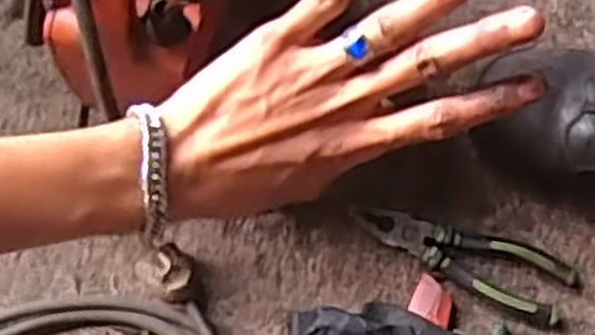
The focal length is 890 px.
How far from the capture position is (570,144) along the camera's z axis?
2.085 ft

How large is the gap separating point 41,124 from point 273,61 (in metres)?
0.362

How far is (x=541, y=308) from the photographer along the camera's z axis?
659mm

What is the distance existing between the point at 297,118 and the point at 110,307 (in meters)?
0.331

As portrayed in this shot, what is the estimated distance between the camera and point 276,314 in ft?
2.202

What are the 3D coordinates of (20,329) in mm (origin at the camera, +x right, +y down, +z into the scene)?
(-207, 121, 666)

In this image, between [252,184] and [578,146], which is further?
[578,146]

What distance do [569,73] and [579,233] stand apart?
12.5 cm

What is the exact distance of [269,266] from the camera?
0.682 meters

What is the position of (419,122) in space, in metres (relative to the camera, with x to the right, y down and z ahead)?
(0.054, -0.020, 0.390)

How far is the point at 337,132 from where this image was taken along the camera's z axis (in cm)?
39.7

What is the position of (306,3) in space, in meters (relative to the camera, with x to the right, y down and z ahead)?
(0.004, -0.072, 0.390)

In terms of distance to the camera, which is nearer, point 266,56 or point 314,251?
point 266,56

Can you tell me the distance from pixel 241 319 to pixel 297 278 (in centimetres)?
5.3

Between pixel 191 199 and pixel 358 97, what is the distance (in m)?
0.089

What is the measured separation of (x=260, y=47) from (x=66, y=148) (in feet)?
0.309

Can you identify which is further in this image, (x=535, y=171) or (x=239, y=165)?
(x=535, y=171)

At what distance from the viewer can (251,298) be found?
0.675m

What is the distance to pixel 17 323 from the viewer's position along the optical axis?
66.7cm

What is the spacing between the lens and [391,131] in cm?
39.5

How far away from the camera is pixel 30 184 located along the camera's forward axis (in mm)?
363
